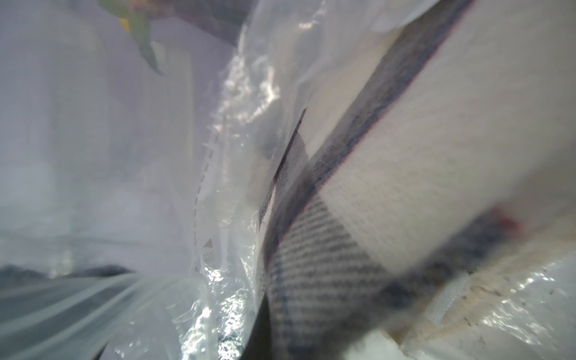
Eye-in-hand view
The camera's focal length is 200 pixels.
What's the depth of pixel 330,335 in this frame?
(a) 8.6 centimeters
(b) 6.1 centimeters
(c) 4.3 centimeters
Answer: b
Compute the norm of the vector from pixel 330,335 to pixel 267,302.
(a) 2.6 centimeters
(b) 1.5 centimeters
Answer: a
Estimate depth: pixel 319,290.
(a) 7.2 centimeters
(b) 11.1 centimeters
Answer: a
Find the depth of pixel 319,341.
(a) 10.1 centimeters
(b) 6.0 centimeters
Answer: b
